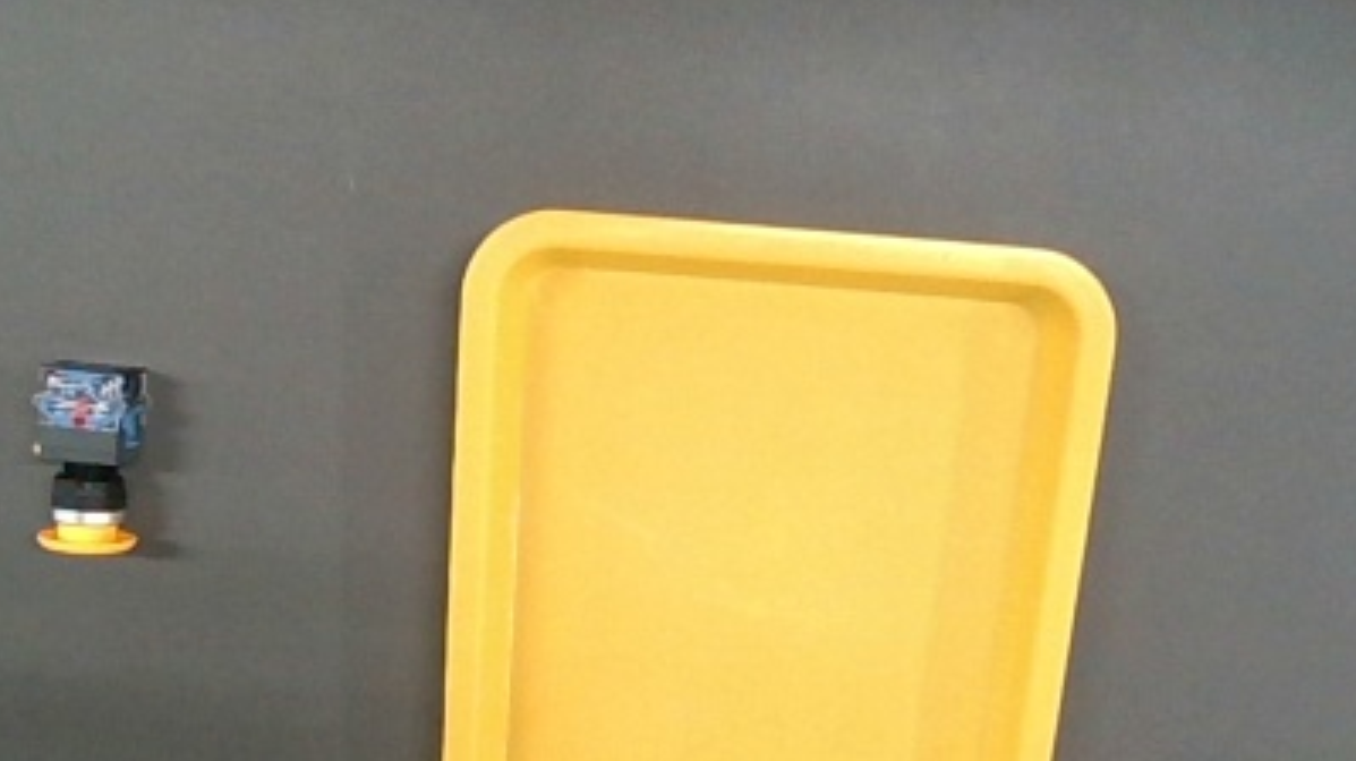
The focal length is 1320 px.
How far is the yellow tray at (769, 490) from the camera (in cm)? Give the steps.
Physical size ≈ 26.1 cm
Edges: (453, 581), (1067, 625)
Size in pixels = √((1067 − 453)² + (625 − 581)²) = 616 px
Depth = focal length × physical size ÷ size in pixels = 1320 × 26.1 ÷ 616 = 55.9 cm
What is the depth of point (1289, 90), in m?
0.537
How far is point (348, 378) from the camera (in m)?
0.560
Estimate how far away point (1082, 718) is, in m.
0.600
